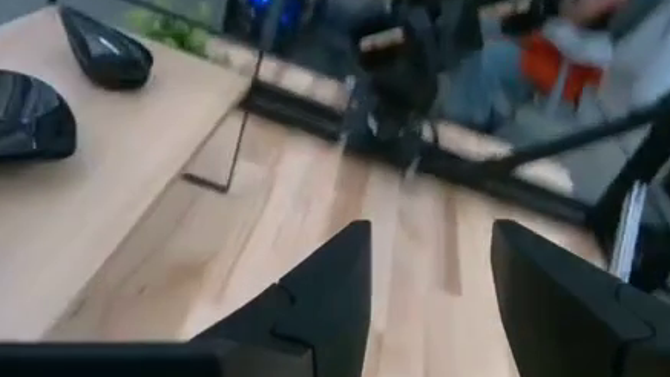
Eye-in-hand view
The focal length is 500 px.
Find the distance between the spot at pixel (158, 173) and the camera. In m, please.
Its depth is about 0.356 meters.
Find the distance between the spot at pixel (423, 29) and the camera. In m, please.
Its depth is about 0.453 meters.
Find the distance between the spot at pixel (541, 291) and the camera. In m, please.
Its depth is about 0.077 meters.
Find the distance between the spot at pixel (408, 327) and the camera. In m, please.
Its depth is about 0.507 meters.
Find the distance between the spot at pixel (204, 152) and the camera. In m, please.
Its depth is about 0.625 meters.
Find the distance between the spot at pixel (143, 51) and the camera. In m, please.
Its depth is about 0.427 meters.
